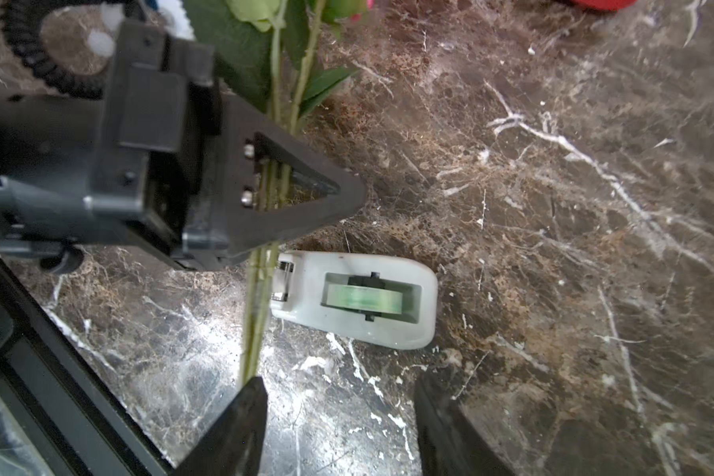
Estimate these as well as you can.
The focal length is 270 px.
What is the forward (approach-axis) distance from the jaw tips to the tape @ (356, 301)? roughly 7.1 centimetres
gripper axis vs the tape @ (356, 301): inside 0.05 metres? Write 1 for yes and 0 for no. 1
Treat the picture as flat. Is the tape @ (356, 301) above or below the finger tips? above
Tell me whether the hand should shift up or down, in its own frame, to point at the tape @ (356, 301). down
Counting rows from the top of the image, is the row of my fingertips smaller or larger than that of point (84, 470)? smaller
